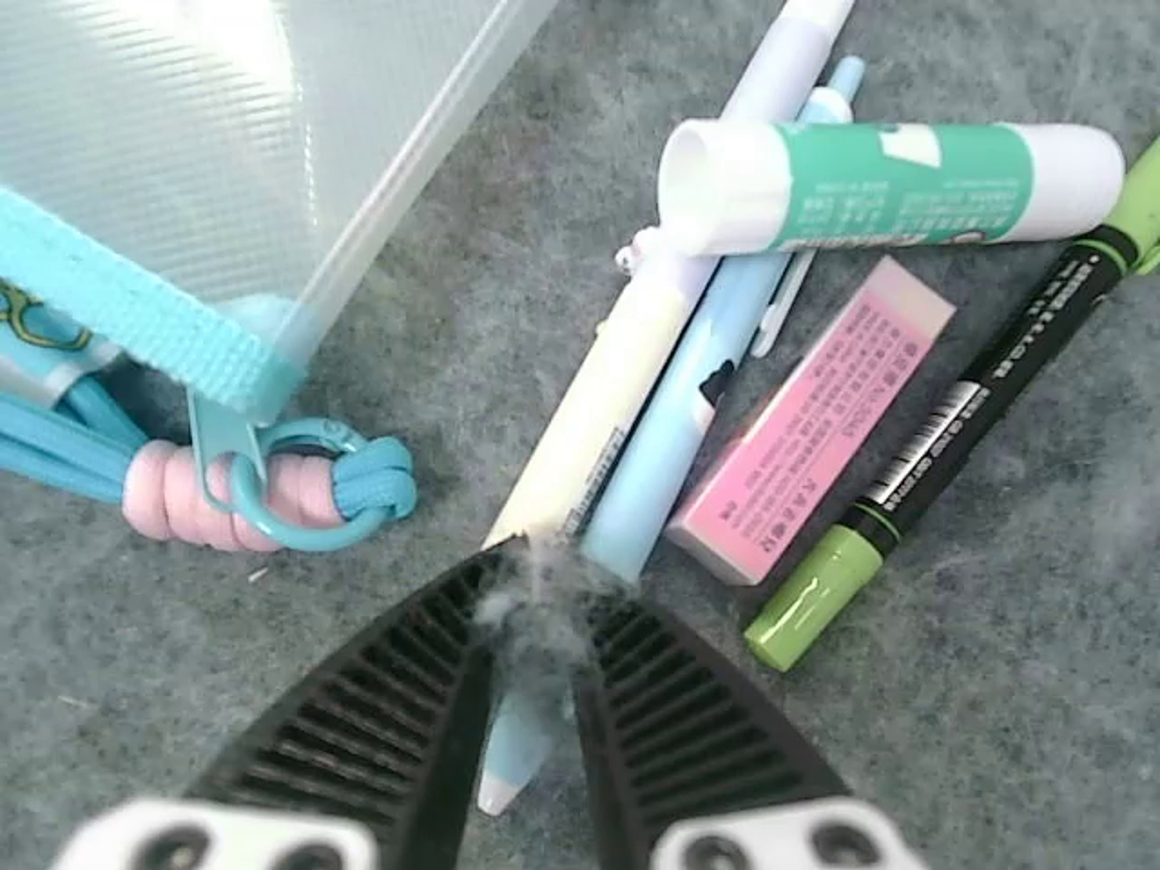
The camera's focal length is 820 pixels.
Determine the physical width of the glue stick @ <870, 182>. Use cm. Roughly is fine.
2 cm.
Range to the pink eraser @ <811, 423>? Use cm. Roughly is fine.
14 cm.
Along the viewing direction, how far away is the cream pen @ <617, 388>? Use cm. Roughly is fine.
14 cm.
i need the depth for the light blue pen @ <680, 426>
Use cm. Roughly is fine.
14 cm.
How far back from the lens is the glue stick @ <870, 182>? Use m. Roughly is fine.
0.13 m.
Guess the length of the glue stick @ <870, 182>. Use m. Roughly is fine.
0.08 m.
